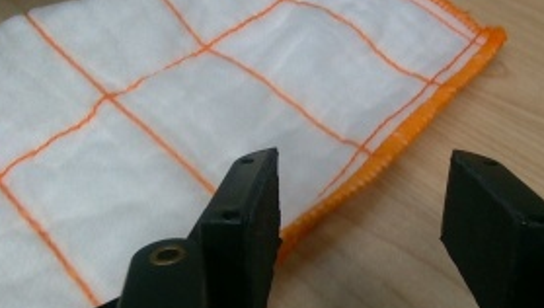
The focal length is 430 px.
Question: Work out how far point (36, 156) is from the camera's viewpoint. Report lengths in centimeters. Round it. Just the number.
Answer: 15

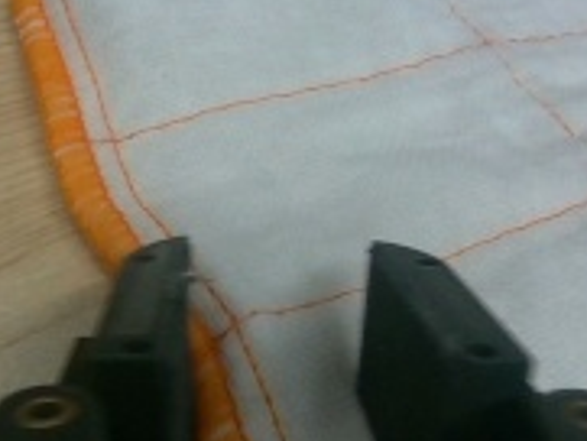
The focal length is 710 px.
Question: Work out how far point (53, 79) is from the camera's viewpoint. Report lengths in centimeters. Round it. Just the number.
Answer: 14

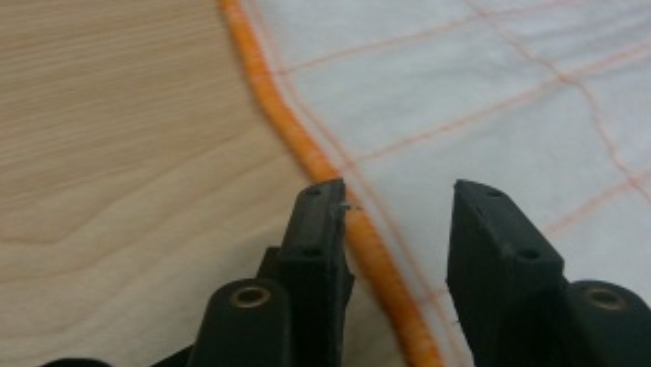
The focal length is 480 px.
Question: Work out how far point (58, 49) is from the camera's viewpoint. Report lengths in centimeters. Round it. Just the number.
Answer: 17

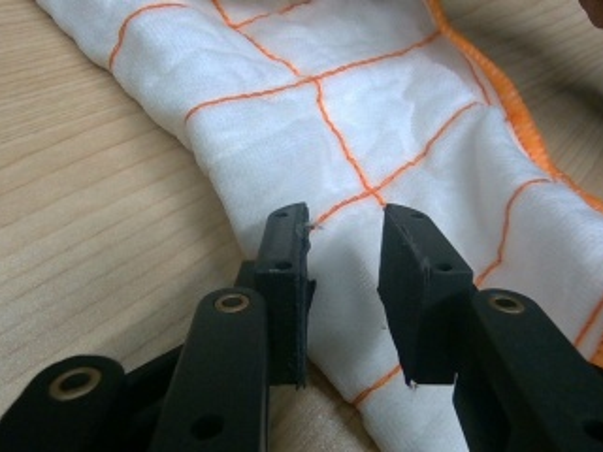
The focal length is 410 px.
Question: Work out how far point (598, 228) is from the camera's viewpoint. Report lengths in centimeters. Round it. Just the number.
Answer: 12

